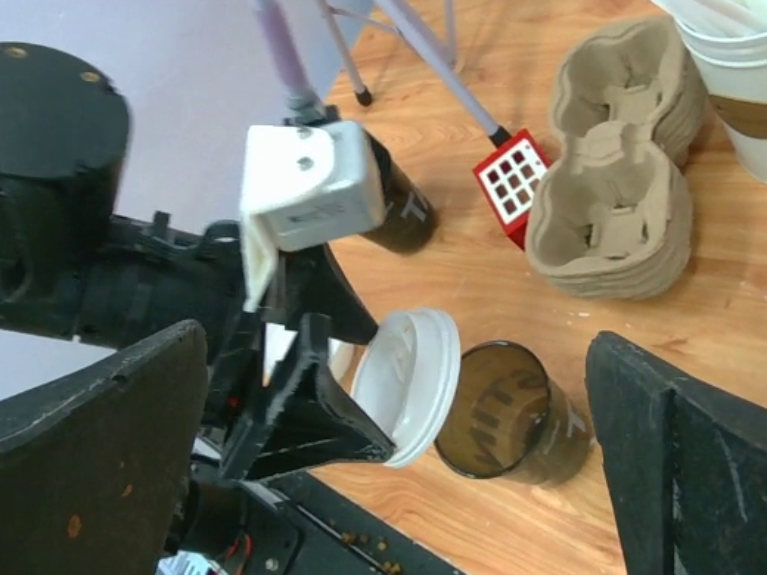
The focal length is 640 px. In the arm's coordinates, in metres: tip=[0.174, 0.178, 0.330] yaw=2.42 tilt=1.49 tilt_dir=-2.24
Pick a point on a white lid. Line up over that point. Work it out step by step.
White lid: at (410, 363)
Going straight down, the gripper lands at: (738, 541)
Error right in the image ≈ -0.107 m
Error up in the image ≈ 0.076 m
Image right, in the arm's axes = (cos(yaw), sin(yaw)) = (cos(2.42), sin(2.42)) = (-0.751, 0.661)
Image up, in the arm's axes = (-sin(yaw), cos(yaw)) = (-0.661, -0.751)
Move = error right · image right + error up · image up = -0.107 · (-0.751, 0.661) + 0.076 · (-0.661, -0.751) = (0.030, -0.128) m
New position = tip + move = (0.174, 0.178) + (0.030, -0.128) = (0.204, 0.050) m
Length of the move = √(0.030² + (-0.128)²) = 0.131 m
Already lined up (within 0.02 m)? 0.131 ≥ 0.02, so no
